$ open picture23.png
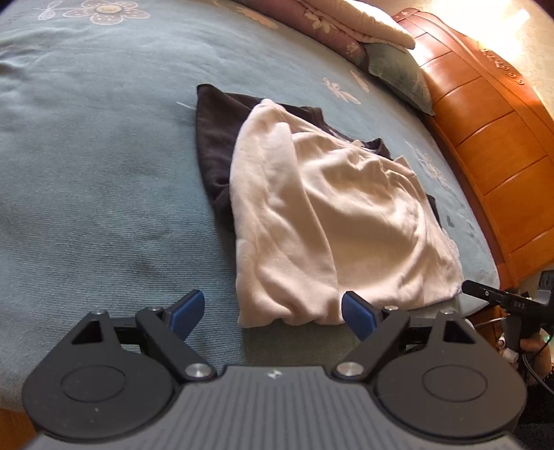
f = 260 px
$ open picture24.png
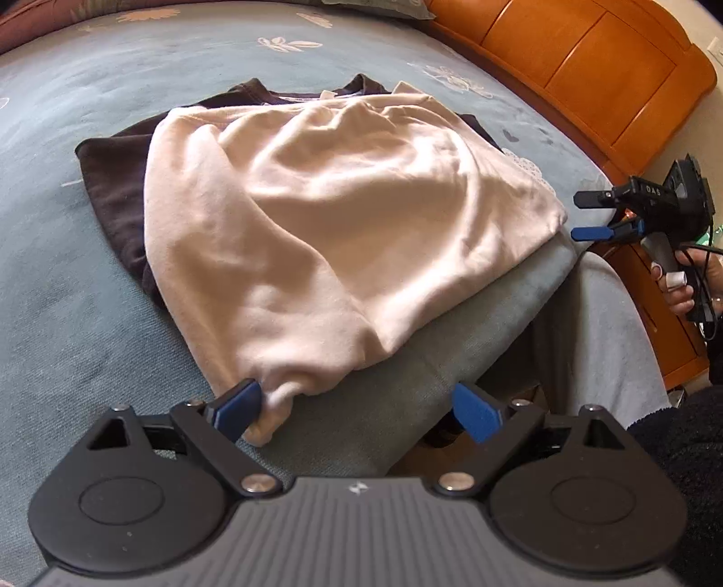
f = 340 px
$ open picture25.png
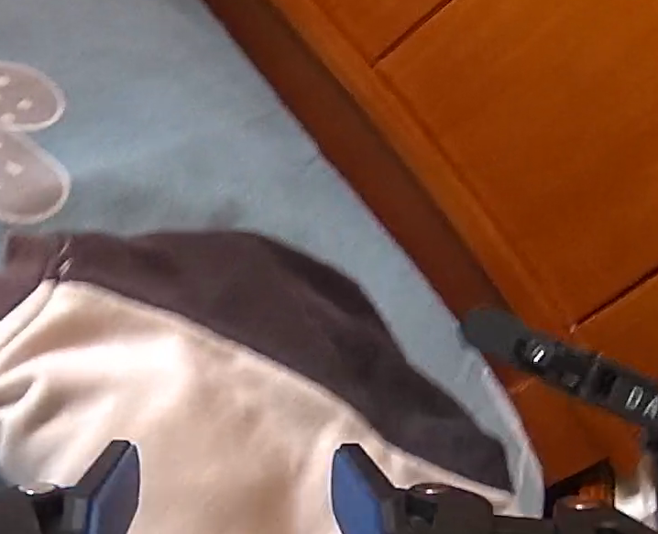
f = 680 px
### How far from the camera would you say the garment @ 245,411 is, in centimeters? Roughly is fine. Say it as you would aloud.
Twenty-four centimetres.

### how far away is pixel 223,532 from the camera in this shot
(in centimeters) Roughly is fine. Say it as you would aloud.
Twenty-one centimetres.

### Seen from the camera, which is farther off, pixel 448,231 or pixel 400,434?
Pixel 448,231.

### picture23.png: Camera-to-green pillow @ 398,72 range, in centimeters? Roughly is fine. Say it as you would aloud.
Eighty-two centimetres.

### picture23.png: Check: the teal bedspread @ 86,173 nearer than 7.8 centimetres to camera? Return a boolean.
False

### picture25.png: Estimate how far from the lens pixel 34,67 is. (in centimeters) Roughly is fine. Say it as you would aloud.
Thirty-three centimetres.

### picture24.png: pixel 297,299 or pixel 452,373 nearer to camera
Pixel 297,299.

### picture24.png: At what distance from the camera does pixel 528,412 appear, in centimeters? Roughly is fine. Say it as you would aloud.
Eight centimetres.

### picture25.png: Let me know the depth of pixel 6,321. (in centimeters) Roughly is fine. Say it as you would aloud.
Nineteen centimetres.

